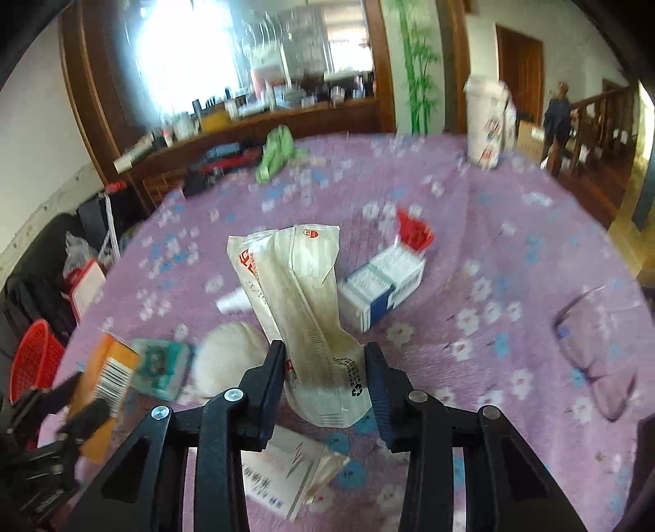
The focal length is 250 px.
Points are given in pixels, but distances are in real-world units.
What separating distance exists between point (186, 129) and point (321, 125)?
567 millimetres

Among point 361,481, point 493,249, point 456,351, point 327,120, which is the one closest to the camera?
point 361,481

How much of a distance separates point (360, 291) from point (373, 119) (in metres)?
0.690

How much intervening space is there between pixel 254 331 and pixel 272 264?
0.191 ft

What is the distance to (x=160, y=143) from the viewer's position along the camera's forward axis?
77.3 cm

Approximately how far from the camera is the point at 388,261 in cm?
21.4

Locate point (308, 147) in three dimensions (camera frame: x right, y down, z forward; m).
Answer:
(-0.035, -0.325, 0.546)

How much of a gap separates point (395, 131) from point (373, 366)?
0.799 meters

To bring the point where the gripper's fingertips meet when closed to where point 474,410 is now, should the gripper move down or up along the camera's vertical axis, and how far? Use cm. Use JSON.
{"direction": "down", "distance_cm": 5.7}

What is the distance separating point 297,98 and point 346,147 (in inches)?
13.10

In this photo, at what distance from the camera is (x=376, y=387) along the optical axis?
0.094 meters

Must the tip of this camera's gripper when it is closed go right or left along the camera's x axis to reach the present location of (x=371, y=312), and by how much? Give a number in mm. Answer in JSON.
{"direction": "right", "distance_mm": 38}

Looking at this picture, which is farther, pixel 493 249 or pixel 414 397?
pixel 493 249

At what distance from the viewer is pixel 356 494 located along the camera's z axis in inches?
4.71

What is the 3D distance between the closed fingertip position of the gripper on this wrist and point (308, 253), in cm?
5.3

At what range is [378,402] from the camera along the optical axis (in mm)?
87

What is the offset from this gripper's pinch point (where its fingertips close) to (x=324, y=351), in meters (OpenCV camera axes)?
(0.000, -0.006, -0.020)

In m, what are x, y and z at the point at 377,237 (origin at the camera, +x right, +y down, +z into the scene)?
(0.064, -0.053, 0.286)

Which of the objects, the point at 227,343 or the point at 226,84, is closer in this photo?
the point at 227,343

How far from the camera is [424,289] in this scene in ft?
0.738

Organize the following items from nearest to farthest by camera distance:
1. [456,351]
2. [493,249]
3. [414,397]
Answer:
[414,397], [456,351], [493,249]

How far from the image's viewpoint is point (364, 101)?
60.2cm

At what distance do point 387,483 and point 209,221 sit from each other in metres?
0.420

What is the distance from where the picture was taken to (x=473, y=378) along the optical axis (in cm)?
15.7

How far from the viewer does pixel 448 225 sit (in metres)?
0.281

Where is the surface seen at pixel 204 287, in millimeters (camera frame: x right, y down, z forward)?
(-141, 6, 274)

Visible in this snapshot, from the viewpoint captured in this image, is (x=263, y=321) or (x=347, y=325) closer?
(x=263, y=321)
